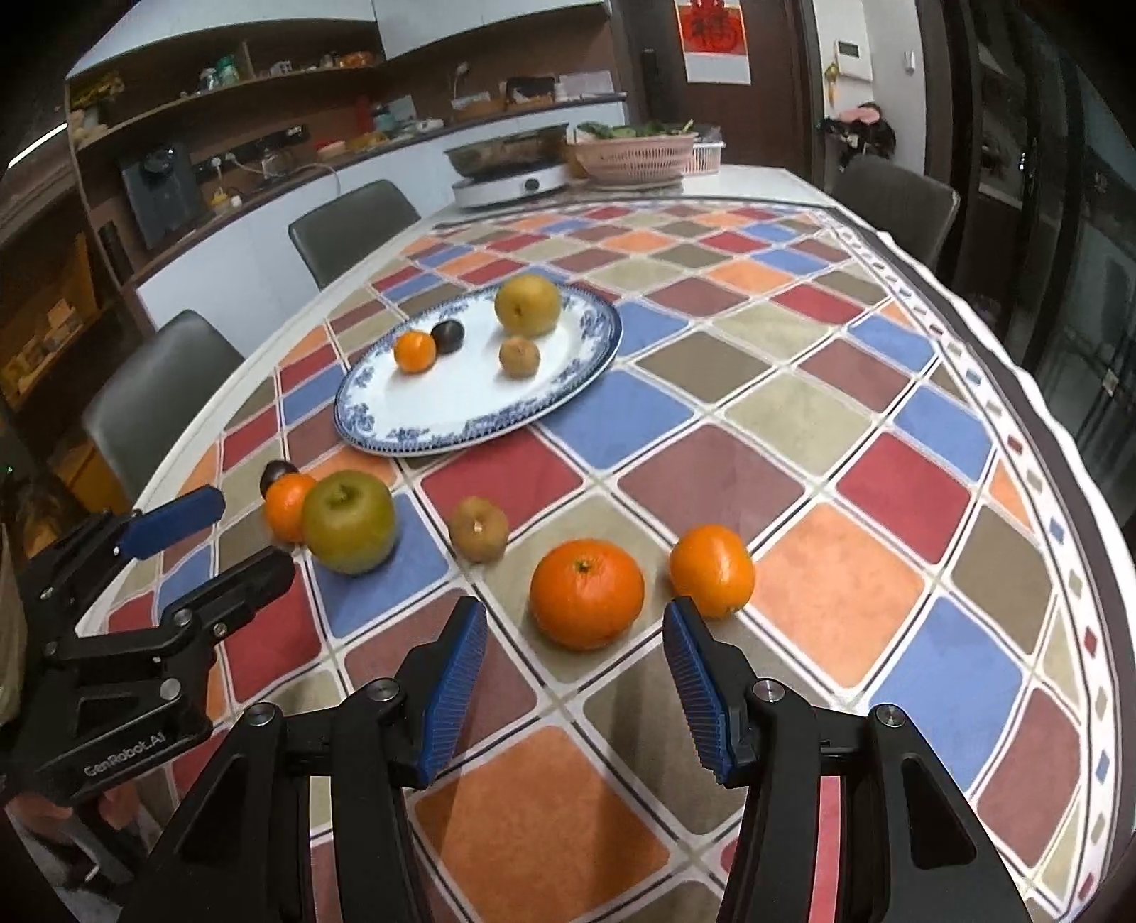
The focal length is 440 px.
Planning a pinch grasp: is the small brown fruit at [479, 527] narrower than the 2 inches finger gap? yes
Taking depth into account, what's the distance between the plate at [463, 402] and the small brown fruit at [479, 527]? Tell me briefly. About 4.8 inches, straight-line.
